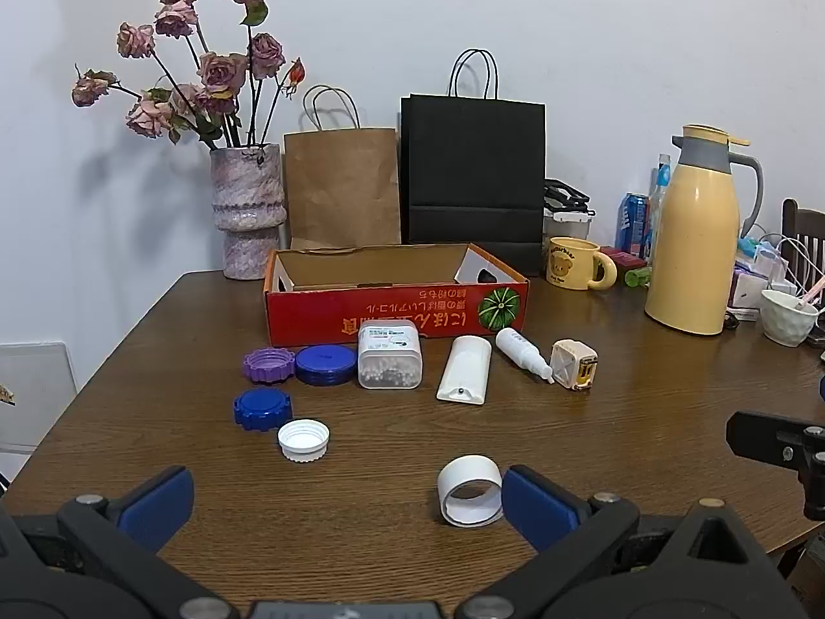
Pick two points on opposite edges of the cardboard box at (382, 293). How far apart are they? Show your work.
Real size ≈ 32.8 cm
Opposite edges: (264, 299), (528, 286)
Apparent size = √((528 - 264)² + (299 - 286)²) = 264 px
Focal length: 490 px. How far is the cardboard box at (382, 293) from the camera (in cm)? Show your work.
Depth = focal length · real size / apparent size = 490 · 32.8 / 264 = 60.9 cm
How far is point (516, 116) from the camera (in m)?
0.756
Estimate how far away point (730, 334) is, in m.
0.608
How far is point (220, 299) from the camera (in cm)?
77.0
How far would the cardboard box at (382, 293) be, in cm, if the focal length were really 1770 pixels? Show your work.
Depth = focal length · real size / apparent size = 1770 · 32.8 / 264 = 219.9 cm
